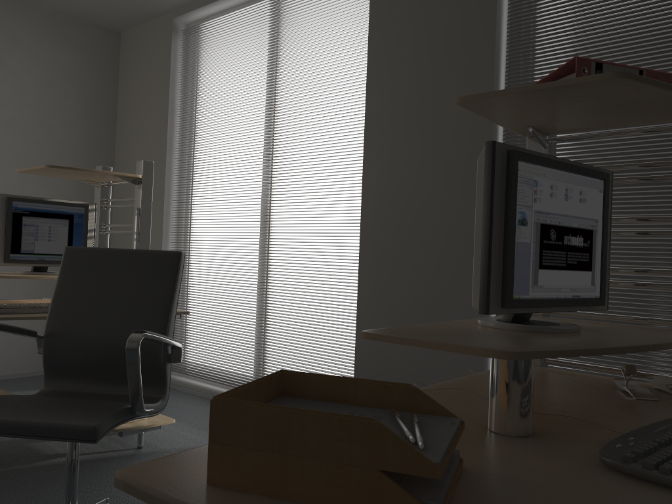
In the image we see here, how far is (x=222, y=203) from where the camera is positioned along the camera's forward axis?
4302 mm

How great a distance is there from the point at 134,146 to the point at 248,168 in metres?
1.45

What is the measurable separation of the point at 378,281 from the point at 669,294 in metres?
1.44

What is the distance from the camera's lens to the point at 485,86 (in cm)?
291

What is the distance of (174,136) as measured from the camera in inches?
187

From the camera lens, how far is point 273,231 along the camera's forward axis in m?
4.12

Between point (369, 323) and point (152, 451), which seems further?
point (369, 323)

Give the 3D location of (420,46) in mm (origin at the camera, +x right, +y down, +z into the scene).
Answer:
(459, -1120, 3170)

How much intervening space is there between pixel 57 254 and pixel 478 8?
260cm

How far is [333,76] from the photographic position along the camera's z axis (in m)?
3.81

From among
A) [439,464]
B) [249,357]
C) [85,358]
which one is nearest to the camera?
[439,464]

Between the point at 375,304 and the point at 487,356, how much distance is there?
2.26 metres

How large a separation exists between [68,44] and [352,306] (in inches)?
134

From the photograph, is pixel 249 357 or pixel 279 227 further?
pixel 249 357

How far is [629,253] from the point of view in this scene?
2522 mm

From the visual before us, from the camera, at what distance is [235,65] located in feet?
14.6

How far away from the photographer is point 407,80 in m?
3.21

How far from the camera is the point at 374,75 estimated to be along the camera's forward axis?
11.0 ft

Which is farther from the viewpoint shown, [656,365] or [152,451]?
[152,451]

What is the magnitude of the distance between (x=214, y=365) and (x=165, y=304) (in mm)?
2202

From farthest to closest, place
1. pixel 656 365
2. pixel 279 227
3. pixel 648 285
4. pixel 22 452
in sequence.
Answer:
pixel 279 227 > pixel 22 452 > pixel 656 365 > pixel 648 285

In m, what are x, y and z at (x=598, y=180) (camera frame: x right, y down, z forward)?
(0.67, -0.18, 1.50)

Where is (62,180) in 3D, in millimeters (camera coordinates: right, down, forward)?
(-2278, -599, 4849)
